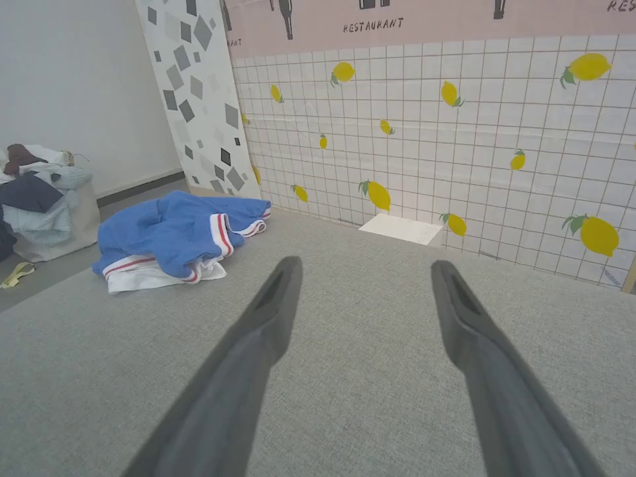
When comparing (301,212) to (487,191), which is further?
(301,212)

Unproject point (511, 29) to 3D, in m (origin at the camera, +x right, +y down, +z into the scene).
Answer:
(0.405, -0.441, 0.626)

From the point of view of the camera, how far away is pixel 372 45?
0.830 metres

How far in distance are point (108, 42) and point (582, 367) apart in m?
2.166

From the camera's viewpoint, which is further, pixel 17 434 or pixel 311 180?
pixel 311 180

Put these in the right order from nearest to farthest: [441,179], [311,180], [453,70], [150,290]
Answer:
[150,290], [453,70], [441,179], [311,180]

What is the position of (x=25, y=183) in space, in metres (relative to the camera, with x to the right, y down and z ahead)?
(-1.042, -0.196, 1.240)

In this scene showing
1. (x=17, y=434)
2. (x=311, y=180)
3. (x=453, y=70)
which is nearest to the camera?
(x=17, y=434)

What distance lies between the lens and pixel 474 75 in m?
0.706

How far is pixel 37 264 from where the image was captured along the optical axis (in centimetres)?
145.3

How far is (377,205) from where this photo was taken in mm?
1041

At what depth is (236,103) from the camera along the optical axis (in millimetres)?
1249

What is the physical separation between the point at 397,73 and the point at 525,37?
303 mm

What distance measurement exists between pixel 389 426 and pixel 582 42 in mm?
770

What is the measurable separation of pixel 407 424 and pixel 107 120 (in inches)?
81.95

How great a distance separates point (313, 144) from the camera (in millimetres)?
1098

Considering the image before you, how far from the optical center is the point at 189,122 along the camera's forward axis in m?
1.499

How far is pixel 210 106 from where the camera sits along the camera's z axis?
135.6cm

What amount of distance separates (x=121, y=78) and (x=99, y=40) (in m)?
0.183

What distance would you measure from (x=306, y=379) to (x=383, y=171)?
81.0cm

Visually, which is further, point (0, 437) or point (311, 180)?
point (311, 180)

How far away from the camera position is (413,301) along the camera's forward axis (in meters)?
0.321

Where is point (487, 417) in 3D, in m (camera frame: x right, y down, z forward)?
(0.035, 0.037, 0.063)
